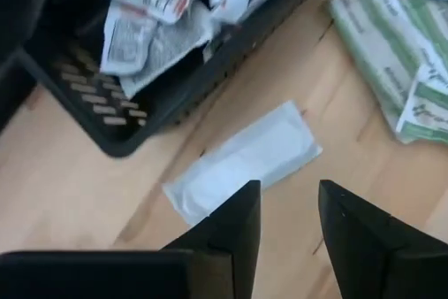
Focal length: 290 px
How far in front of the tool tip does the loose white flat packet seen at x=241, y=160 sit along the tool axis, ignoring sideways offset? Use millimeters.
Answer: I'd say 47 millimeters.
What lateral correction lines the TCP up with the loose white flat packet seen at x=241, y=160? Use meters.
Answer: It comes to 0.023 meters left.
